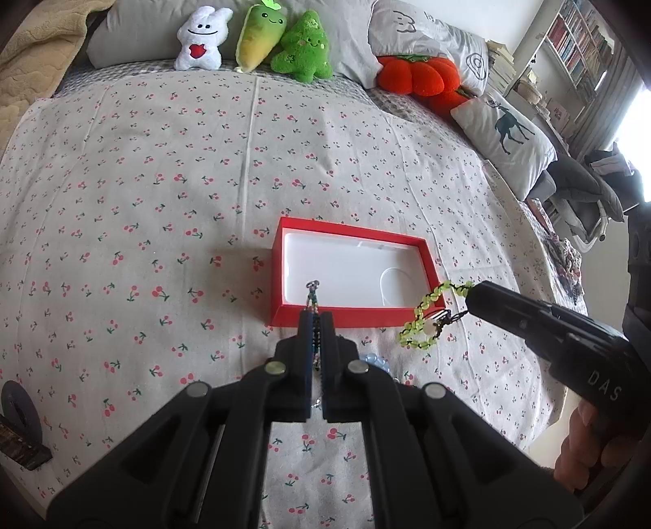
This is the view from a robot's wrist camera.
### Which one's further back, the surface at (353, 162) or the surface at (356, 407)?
the surface at (353, 162)

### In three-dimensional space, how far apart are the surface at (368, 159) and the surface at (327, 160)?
0.094 m

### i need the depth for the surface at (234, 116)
0.346 m

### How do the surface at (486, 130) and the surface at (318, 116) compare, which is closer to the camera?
the surface at (318, 116)

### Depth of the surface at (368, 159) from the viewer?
0.423 m

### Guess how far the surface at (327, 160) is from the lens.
0.374 m

